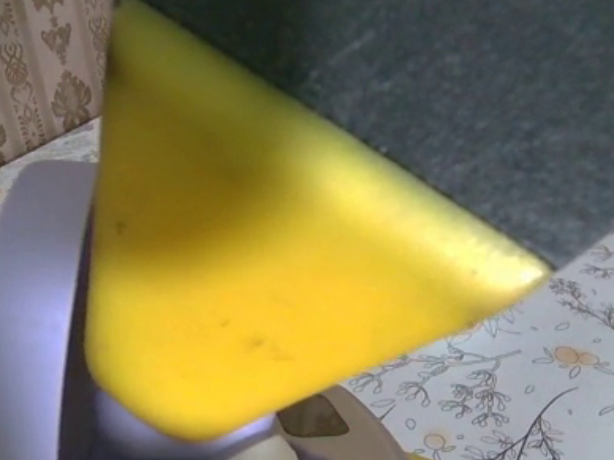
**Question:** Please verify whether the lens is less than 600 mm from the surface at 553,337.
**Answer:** Yes.

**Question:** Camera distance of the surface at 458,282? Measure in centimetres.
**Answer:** 4.1 cm.

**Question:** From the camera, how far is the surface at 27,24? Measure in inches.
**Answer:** 24.5 in.

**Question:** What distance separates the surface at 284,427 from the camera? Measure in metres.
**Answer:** 0.075 m.

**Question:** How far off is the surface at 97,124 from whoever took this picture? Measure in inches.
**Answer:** 27.4 in.

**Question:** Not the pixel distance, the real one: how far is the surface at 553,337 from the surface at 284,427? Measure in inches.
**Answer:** 11.5 in.

